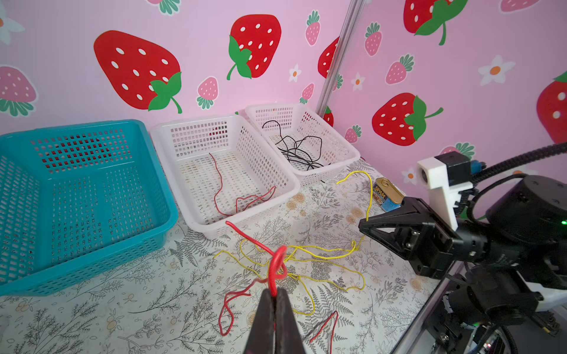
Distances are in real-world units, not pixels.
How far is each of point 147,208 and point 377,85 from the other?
33.08 inches

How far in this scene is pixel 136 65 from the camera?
49.2 centimetres

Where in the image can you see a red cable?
(278, 260)

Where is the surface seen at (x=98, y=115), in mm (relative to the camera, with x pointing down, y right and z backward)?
(-171, -454, -509)

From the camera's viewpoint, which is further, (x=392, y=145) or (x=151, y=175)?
(x=392, y=145)

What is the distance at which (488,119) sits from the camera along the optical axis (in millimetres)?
535

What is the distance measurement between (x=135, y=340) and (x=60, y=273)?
0.15 metres

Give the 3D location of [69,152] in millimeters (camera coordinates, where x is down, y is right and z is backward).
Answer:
(-74, -487, -470)

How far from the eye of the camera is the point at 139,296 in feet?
1.17

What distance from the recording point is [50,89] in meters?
0.43

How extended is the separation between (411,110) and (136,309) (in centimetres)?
89.5

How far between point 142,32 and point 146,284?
1.704 ft

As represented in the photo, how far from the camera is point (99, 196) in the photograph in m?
0.47

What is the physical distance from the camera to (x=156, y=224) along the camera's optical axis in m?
0.45

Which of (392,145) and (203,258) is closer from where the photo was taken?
(203,258)

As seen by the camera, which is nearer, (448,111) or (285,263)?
(285,263)

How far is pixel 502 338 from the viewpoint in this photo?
0.43m

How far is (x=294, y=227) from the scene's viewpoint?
521 mm
